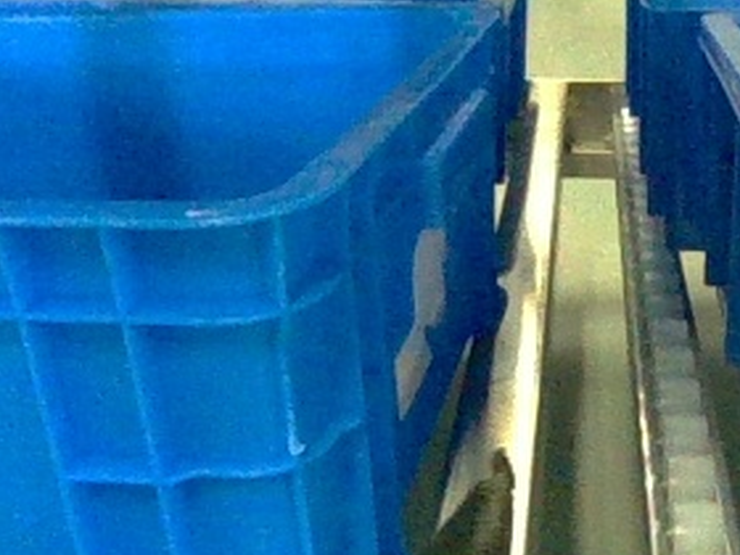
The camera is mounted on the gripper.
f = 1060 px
Is the spot at x=286, y=212 more distant from the camera than 100 mm?
Answer: Yes.
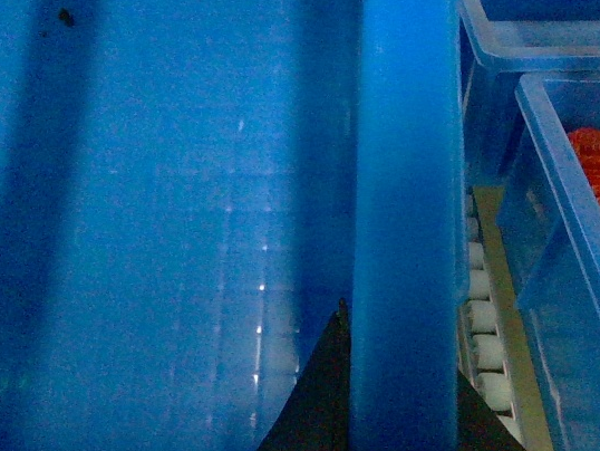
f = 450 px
Is the spot at x=385, y=354 more distant from the camera than 110 mm?
Answer: No.
